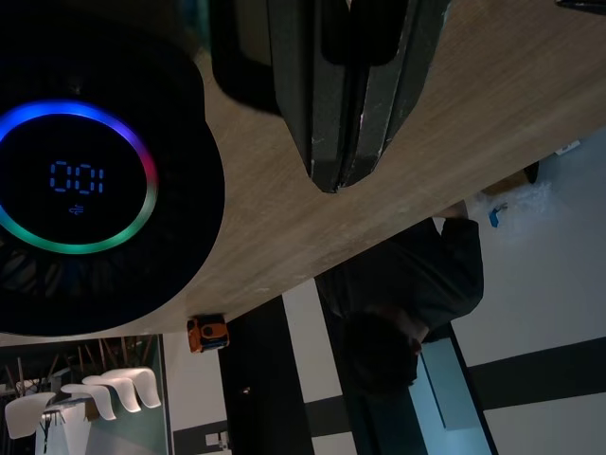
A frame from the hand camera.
For point (535,117) versus point (563,74), the deeper object is point (535,117).
Of point (412,140) and point (370,386), the one farther from the camera is point (370,386).
From the lens, point (415,267) is about 1046 millimetres away.
The distance from the camera to point (415,258) is 1038 millimetres.
The z-distance from the camera to point (410,179) is 530 millimetres.
The segment joining point (370,386) and point (412,140) has a length of 717 millimetres.
